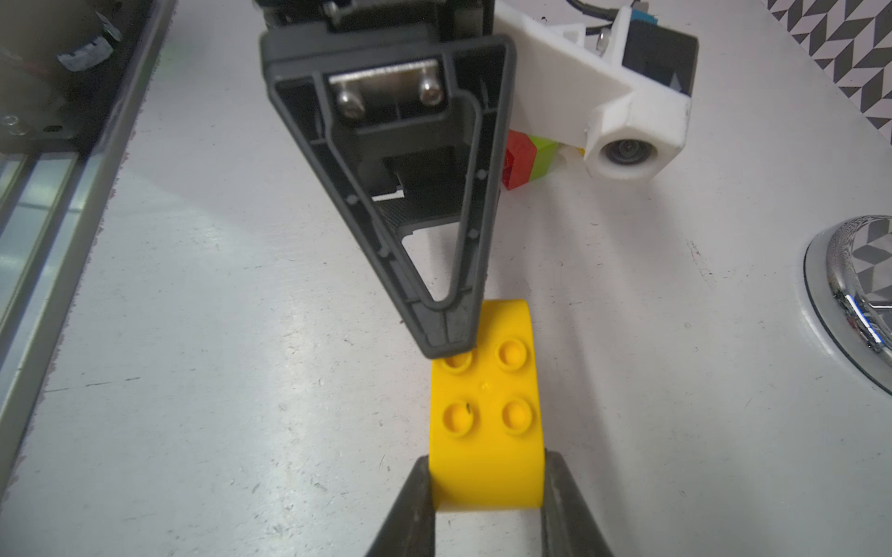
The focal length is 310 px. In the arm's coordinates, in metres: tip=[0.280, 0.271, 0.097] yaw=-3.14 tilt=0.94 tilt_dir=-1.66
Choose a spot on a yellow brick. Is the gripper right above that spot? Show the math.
Yellow brick: pixel (487, 419)
Where the gripper would land: (476, 468)
Error right in the picture ≈ 0.000 m
Error up in the picture ≈ 0.011 m
Picture right, in the arm's axes = (cos(yaw), sin(yaw)) = (cos(-3.14), sin(-3.14)) = (-1.000, -0.002)
Picture up, in the arm's axes = (-sin(yaw), cos(yaw)) = (0.002, -1.000)
Move = error right · picture right + error up · picture up = 0.000 · (-1.000, -0.002) + 0.011 · (0.002, -1.000) = (0.000, -0.011) m
Target = tip + move = (0.280, 0.271) + (0.000, -0.011) = (0.280, 0.260) m
Length of the move = √(0.000² + (-0.011)²) = 0.011 m
Lined up (within 0.02 m)? 0.011 < 0.02, so yes
